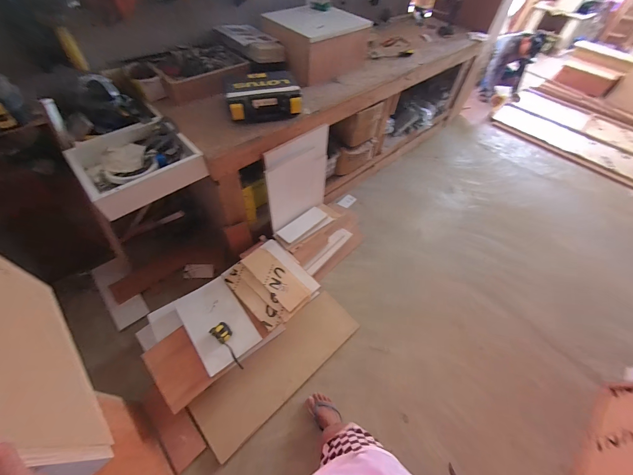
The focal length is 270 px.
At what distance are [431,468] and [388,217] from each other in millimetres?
1481

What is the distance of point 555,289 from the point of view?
170.8cm

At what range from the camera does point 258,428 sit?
1.279m

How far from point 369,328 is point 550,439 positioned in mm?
990

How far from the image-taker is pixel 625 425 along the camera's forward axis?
1191 mm

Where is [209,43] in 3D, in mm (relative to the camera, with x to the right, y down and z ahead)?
(-589, -1064, 1468)

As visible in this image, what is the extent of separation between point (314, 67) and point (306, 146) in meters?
0.412

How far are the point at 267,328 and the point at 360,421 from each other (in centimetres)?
65.9

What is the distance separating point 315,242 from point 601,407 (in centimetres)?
166.0

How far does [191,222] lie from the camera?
171.9cm

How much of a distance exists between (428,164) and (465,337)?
1.513 m

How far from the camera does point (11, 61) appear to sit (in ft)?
3.138

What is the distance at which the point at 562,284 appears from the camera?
5.614ft

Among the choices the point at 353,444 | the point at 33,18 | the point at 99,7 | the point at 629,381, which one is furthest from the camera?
the point at 629,381

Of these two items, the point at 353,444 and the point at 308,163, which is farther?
the point at 308,163

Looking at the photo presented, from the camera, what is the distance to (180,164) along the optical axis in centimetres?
106.4

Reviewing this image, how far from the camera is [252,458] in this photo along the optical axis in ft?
4.002

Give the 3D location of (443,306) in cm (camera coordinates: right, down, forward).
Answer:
(84.2, 45.9, 176.8)

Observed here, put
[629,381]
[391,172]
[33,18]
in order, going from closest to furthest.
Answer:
[33,18]
[629,381]
[391,172]

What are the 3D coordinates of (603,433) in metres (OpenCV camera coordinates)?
(1.327, 0.905, 1.234)

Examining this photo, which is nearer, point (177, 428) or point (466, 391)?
point (177, 428)

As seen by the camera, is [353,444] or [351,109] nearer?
[353,444]

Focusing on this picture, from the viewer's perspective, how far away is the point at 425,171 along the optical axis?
245.7 centimetres
